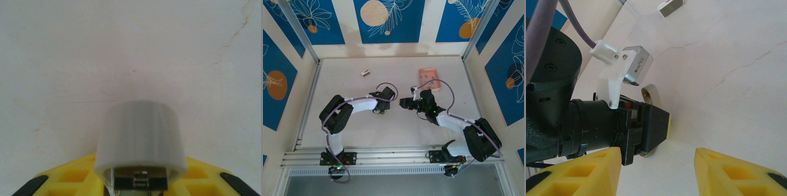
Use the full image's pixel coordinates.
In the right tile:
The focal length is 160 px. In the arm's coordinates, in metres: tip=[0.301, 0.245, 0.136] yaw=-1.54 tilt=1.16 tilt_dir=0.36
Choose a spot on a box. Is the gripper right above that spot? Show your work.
Box: at (670, 7)
Going straight down, the gripper lands at: (724, 178)
Gap right in the picture: about -0.037 m
Gap up in the picture: about 0.374 m
Picture right, in the arm's axes = (cos(yaw), sin(yaw)) = (cos(-1.54), sin(-1.54)) = (0.031, -1.000)
Picture up, in the arm's axes = (-sin(yaw), cos(yaw)) = (1.000, 0.031)
Move = gap right * picture right + gap up * picture up = -0.037 * (0.031, -1.000) + 0.374 * (1.000, 0.031) = (0.373, 0.049) m
Target = tip + move = (0.301, 0.245) + (0.373, 0.049) = (0.674, 0.294) m
Length of the move = sqrt(0.373^2 + 0.049^2) = 0.376 m
Lined up (within 0.02 m)? 0.376 >= 0.02, so no
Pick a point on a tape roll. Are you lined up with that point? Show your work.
Tape roll: at (650, 93)
Going straight down, the gripper lands at: (724, 178)
Gap right in the picture: about -0.056 m
Gap up in the picture: about 0.102 m
Picture right, in the arm's axes = (cos(yaw), sin(yaw)) = (cos(-1.54), sin(-1.54)) = (0.031, -1.000)
Picture up, in the arm's axes = (-sin(yaw), cos(yaw)) = (1.000, 0.031)
Move = gap right * picture right + gap up * picture up = -0.056 * (0.031, -1.000) + 0.102 * (1.000, 0.031) = (0.100, 0.059) m
Target = tip + move = (0.301, 0.245) + (0.100, 0.059) = (0.401, 0.304) m
Length of the move = sqrt(0.100^2 + 0.059^2) = 0.116 m
Lined up (within 0.02 m)? 0.116 >= 0.02, so no
